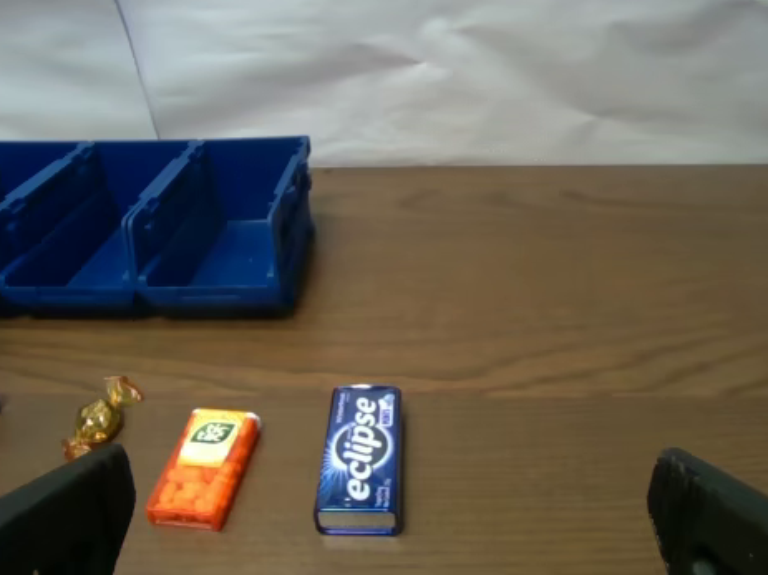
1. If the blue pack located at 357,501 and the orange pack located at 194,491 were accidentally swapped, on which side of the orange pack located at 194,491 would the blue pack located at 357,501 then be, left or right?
left
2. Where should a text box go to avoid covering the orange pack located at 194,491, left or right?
right
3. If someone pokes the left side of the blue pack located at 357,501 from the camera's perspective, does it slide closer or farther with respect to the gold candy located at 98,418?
farther
